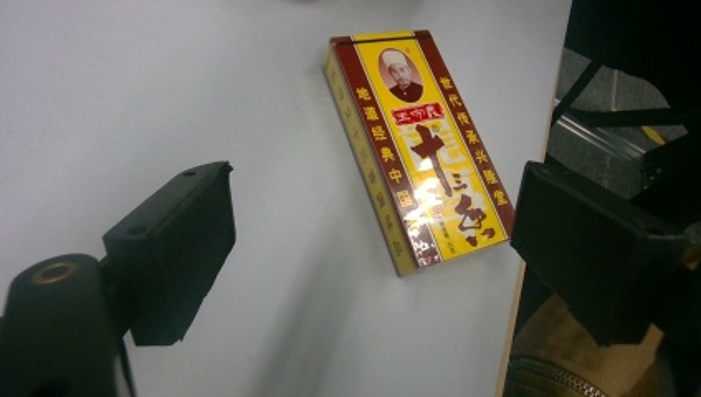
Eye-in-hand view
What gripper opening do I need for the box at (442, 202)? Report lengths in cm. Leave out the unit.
6.1
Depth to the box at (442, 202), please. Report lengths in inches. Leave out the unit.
6.3
